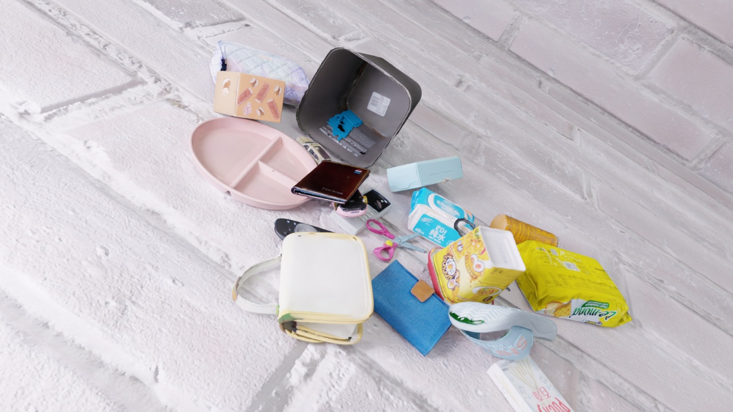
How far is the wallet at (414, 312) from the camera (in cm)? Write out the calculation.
Opposite edges: (375, 276), (442, 336)
Actual span across the view ≈ 13.4 cm
Apparent span = √((442 - 375)² + (336 - 276)²) = 90 px
Focal length ≈ 530 px
Distance = focal length · actual span / apparent span = 530 · 13.4 / 90 = 78.9 cm
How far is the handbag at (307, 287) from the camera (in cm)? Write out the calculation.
Opposite edges: (231, 292), (373, 292)
Actual span across the view ≈ 19.0 cm
Apparent span = 373 - 231 = 142 px
Distance = focal length · actual span / apparent span = 530 · 19.0 / 142 = 70.9 cm
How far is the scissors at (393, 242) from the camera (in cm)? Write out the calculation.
Opposite edges: (373, 251), (427, 251)
Actual span across the view ≈ 9.4 cm
Apparent span = 427 - 373 = 54 px
Distance = focal length · actual span / apparent span = 530 · 9.4 / 54 = 92.3 cm
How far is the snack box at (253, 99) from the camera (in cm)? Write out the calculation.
Opposite edges: (214, 91), (283, 102)
Actual span across the view ≈ 12.7 cm
Apparent span = √((283 - 214)² + (102 - 91)²) = 70 px
Distance = focal length · actual span / apparent span = 530 · 12.7 / 70 = 96.2 cm
